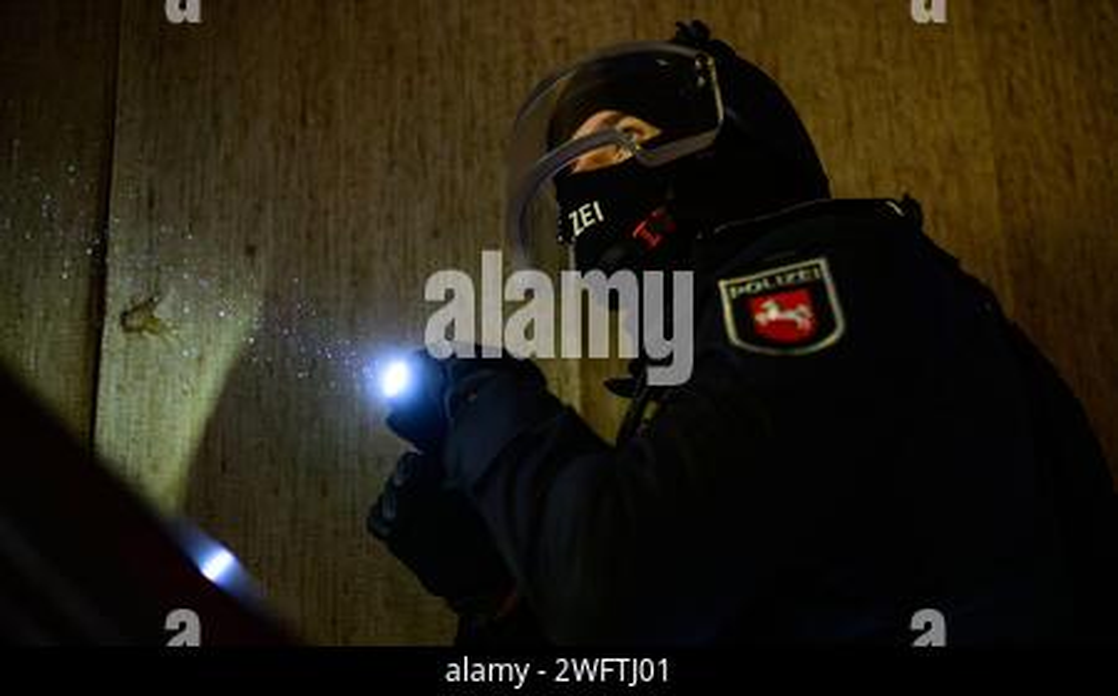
Tell me which of the clear face shield and point 1052,140 sits nearer to the lens.
Answer: the clear face shield
What depth would a depth sensor at the camera report for the black tactical glove seen at 440,538? Round it.
Answer: 1.2 meters
What's the extra depth of point 677,6 beyond point 11,471? Round it.
Answer: 0.9 meters
how far the clear face shield seen at 602,132 from the black tactical glove seen at 440,538
Round it.
Answer: 0.3 meters
What's the z-distance of point 152,443 from the camera? Round it.
Answer: 1.4 meters
